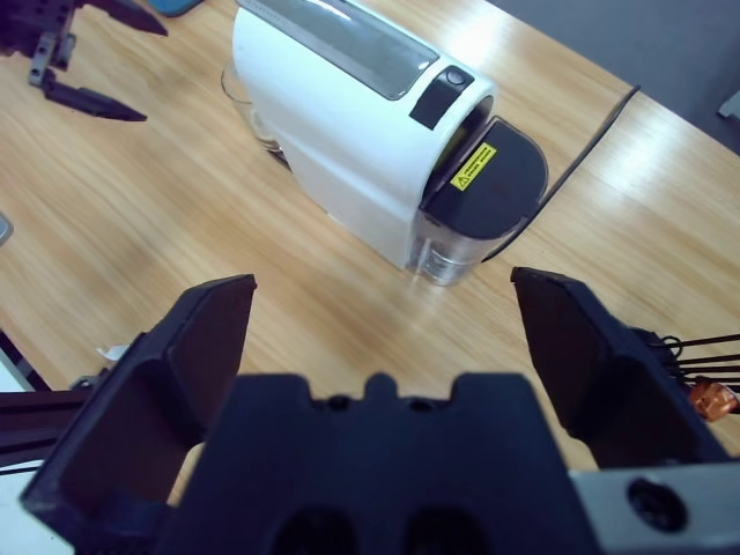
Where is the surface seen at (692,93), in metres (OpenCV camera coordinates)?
(1.273, -0.818, 1.347)

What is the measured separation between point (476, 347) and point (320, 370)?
0.19 metres

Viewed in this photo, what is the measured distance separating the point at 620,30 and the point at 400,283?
1796 mm

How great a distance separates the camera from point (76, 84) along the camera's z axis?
0.50m

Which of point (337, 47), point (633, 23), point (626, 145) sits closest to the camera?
point (337, 47)

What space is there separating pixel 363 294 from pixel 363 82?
0.24 meters

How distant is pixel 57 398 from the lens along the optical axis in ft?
0.95

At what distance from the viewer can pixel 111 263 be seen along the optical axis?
0.44 metres

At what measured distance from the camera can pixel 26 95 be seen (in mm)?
499

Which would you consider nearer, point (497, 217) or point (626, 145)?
point (497, 217)

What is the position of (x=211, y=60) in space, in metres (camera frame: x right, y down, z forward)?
(-0.249, -0.346, 0.504)

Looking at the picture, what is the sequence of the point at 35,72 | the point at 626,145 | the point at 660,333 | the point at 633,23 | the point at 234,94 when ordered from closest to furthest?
the point at 35,72
the point at 660,333
the point at 626,145
the point at 234,94
the point at 633,23

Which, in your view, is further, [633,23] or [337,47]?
[633,23]

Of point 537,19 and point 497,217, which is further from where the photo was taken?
point 537,19

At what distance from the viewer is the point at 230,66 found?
500 mm

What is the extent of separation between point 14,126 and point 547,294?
75.2cm

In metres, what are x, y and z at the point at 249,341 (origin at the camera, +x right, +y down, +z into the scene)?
(-0.156, 0.057, 0.411)

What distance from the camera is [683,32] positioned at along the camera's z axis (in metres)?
1.42

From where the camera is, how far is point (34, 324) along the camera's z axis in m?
0.42

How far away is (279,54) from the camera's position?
0.25 meters

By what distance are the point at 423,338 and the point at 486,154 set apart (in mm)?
215

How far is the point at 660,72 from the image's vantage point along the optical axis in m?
1.37

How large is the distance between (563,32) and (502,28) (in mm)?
1297
